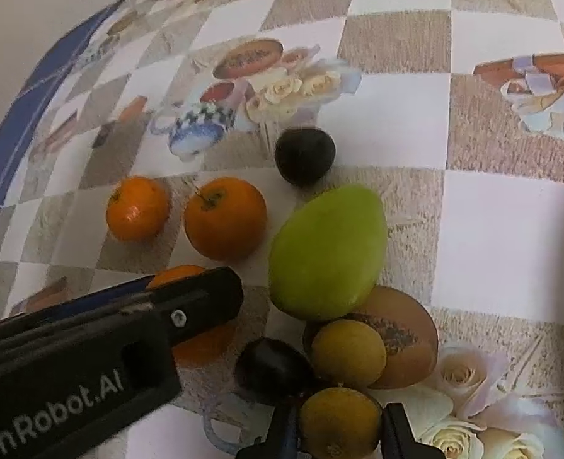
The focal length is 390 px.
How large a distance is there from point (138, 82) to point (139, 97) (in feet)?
0.084

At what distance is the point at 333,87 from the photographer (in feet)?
0.658

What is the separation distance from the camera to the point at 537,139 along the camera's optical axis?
141mm

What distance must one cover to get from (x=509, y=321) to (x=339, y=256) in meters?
0.066

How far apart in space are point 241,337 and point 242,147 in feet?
0.339

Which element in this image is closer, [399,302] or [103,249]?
[399,302]

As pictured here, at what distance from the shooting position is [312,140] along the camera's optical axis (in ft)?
0.540

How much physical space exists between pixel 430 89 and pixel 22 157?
43.9cm

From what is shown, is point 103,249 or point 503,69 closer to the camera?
point 503,69

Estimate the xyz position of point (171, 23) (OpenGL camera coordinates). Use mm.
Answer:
(-113, 210, -337)

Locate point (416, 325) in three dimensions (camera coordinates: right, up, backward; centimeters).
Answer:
(4.9, -3.4, -13.1)

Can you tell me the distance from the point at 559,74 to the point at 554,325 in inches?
5.15

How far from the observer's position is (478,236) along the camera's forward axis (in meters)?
0.135

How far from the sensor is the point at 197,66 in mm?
270

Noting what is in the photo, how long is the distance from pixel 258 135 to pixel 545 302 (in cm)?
16.0

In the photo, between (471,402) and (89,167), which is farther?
(89,167)

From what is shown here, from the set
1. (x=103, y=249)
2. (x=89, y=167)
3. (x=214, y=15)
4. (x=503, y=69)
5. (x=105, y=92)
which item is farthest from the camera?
(x=105, y=92)

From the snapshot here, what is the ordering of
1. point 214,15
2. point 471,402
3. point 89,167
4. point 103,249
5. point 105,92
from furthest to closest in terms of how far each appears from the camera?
1. point 105,92
2. point 214,15
3. point 89,167
4. point 103,249
5. point 471,402

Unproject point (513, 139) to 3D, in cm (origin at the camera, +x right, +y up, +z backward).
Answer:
(9.8, 4.5, -14.6)

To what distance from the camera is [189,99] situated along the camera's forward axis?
0.831ft

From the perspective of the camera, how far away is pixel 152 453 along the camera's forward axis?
154 millimetres

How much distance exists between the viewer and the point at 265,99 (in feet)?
0.714

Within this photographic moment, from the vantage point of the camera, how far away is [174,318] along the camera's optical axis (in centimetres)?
10.2
